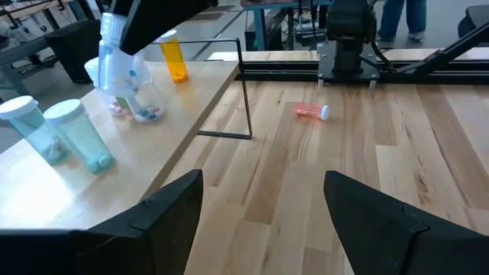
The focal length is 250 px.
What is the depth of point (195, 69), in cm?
35.9
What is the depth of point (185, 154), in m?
0.444
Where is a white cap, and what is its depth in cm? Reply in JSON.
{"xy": [66, 110], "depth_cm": 18.7}
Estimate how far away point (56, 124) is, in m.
0.186
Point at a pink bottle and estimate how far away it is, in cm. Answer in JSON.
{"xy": [315, 111], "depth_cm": 46.7}
